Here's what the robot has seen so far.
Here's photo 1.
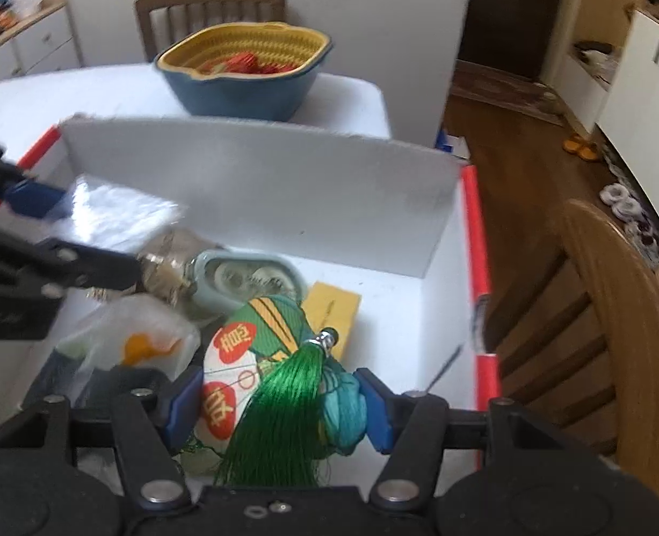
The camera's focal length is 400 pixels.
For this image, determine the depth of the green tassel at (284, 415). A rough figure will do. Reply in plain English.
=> It's roughly 12 centimeters from the lens.
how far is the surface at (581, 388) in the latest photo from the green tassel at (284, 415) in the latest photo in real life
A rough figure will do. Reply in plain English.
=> 127 centimeters or so.
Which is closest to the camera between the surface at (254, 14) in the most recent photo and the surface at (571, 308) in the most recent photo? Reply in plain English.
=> It looks like the surface at (571, 308) in the most recent photo is nearer.
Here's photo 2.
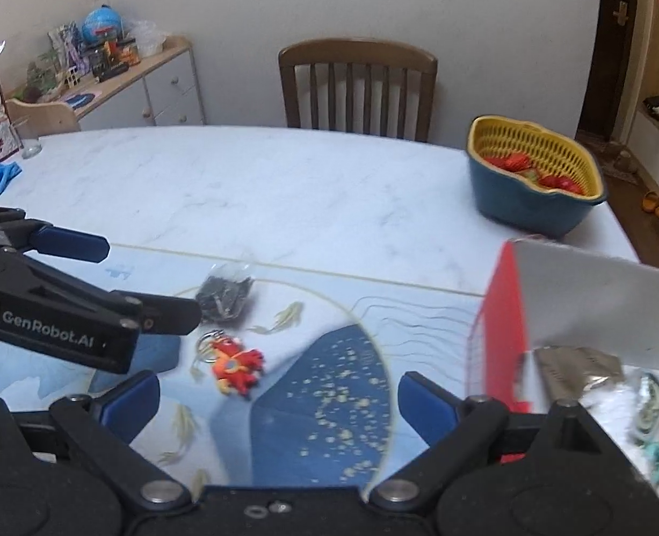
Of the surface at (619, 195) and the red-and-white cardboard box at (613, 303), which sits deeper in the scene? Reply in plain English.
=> That's the surface at (619, 195).
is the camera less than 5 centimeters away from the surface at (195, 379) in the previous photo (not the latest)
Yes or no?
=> no
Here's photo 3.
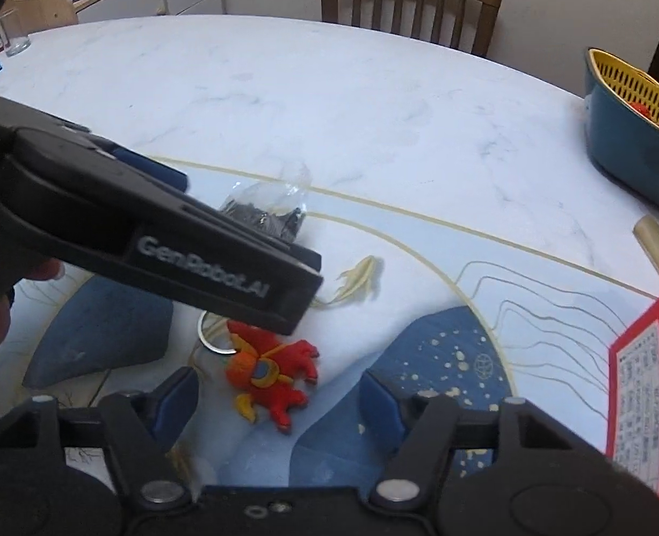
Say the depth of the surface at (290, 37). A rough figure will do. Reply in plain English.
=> Roughly 40 centimeters.
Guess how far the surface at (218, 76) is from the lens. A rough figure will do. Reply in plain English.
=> It's about 34 centimeters away.
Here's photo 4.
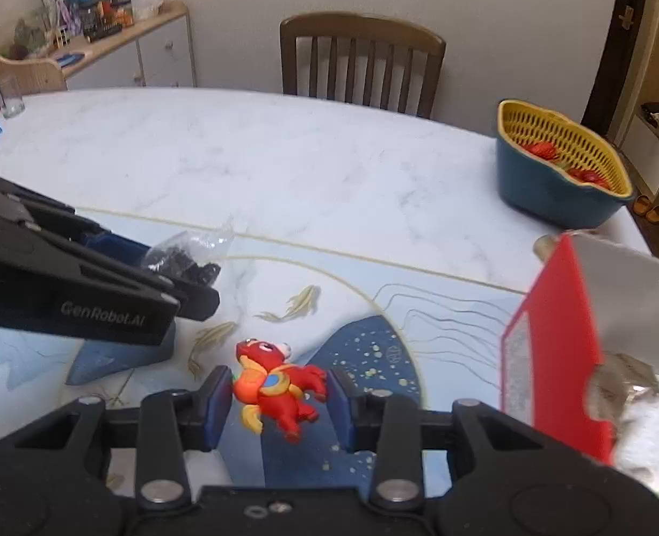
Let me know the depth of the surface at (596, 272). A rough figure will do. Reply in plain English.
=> 23 centimeters or so.
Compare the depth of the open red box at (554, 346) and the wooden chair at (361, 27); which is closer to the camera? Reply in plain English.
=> I'd say the open red box.
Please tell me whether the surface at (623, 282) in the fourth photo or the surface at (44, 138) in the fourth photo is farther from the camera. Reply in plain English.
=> I think the surface at (44, 138) in the fourth photo.
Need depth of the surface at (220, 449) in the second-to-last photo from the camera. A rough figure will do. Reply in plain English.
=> I'd say 15 centimeters.
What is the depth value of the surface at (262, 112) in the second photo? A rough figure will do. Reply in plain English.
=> I'd say 129 centimeters.
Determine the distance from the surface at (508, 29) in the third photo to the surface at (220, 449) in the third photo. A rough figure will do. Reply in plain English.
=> Somewhere around 118 centimeters.
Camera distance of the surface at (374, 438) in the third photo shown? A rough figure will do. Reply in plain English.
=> That's 16 centimeters.
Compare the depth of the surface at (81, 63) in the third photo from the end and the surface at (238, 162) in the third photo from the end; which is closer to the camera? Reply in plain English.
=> Looks like the surface at (238, 162) in the third photo from the end.
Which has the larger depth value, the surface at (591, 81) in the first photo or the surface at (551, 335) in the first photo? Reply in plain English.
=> The surface at (591, 81) in the first photo is further.
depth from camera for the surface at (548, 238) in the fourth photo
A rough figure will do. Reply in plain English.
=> About 36 centimeters from the camera.
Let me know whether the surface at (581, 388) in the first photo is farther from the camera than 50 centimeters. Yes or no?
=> yes
